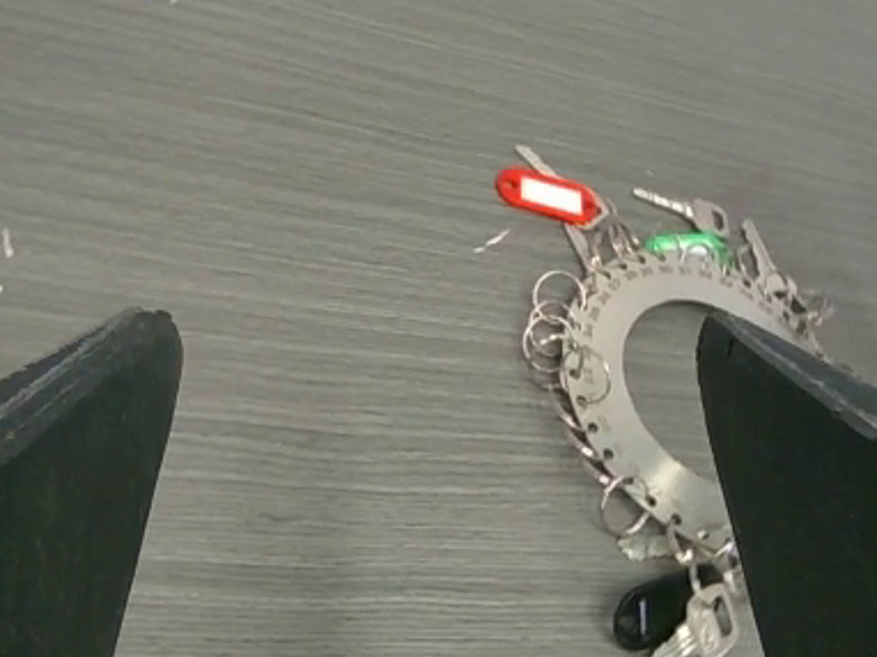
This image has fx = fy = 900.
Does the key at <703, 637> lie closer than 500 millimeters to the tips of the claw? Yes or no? Yes.
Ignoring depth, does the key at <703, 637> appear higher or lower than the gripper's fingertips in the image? Lower.
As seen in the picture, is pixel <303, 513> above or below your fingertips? Below.
